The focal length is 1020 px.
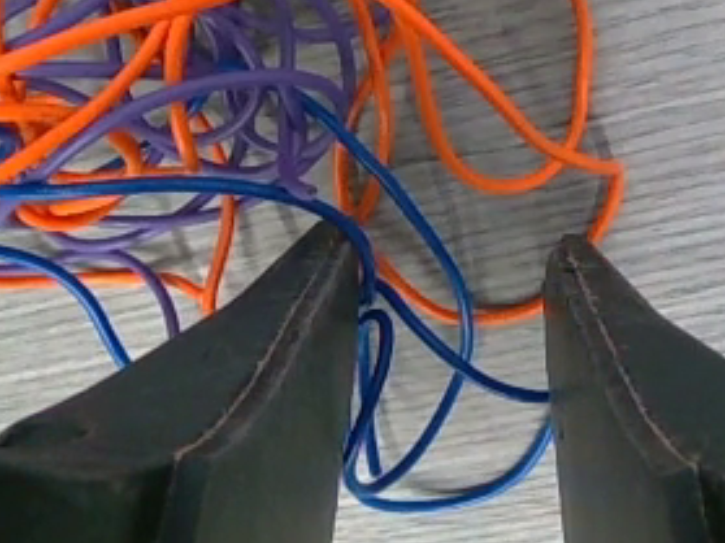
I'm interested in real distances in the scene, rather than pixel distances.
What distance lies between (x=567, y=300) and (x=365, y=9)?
0.048 meters

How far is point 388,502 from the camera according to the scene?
0.179m

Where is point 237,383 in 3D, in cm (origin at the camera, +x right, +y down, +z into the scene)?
(-1.1, 0.9, 9.2)

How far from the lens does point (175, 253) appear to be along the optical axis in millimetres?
165

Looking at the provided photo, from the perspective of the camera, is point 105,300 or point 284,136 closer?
point 284,136

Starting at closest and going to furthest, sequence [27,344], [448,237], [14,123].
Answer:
[14,123], [448,237], [27,344]

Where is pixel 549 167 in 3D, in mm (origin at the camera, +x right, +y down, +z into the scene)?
(27, -15, 144)

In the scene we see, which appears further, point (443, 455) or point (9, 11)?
point (443, 455)

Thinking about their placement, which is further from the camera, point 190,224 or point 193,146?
point 190,224

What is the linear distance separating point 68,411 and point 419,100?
7.1 cm

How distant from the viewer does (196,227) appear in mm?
161

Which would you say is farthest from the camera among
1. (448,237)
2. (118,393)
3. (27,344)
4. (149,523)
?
(27,344)

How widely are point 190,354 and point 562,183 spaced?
68 mm

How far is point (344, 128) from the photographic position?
0.453 ft

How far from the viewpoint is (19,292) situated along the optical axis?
0.570ft

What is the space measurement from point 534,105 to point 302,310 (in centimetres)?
5.1

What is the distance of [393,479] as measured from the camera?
174 millimetres

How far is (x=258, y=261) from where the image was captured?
0.162 m

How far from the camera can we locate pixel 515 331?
160mm

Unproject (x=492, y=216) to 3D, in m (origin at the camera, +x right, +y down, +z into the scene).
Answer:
(0.019, -0.008, 0.151)

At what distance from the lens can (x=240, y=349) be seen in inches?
3.94

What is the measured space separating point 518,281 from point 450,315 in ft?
0.039
